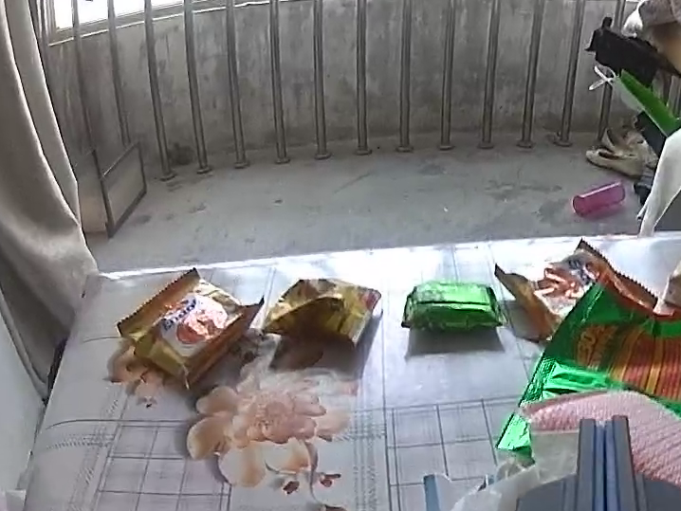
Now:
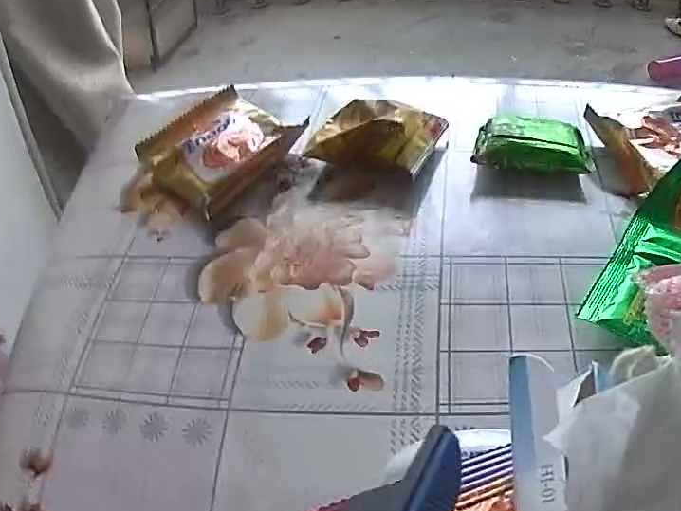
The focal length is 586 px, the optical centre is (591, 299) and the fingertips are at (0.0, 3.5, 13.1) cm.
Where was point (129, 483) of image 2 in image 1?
out of view
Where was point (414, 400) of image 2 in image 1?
out of view
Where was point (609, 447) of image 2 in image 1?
out of view
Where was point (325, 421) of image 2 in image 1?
out of view
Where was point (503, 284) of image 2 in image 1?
[437, 427]
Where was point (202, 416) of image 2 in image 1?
out of view
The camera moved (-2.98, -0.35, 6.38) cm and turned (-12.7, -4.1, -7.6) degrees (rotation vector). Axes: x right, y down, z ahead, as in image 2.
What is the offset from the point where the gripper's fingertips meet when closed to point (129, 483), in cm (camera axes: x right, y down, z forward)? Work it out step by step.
Same point in image 1: out of view, so can't triangulate
Depth ≈ 18.9 cm
Right of the camera ≈ -20.4 cm
Down from the camera ≈ 8.1 cm
From the fingertips = (right, down, depth) − fingertips = (-20.4, 8.1, 18.9) − (0.0, 3.5, 13.1) = (-20.4, 4.6, 5.8) cm
Would closing now pinch that exact spot? no
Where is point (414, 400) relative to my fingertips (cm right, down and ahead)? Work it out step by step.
Same point in image 1: out of view, so can't triangulate
Depth ≈ 25.0 cm
Right of the camera ≈ -7.9 cm
Down from the camera ≈ 4.5 cm
From the fingertips = (right, down, depth) − fingertips = (-7.9, 4.5, 25.0) − (0.0, 3.5, 13.1) = (-7.9, 1.0, 11.9) cm
Would closing now pinch that exact spot? no
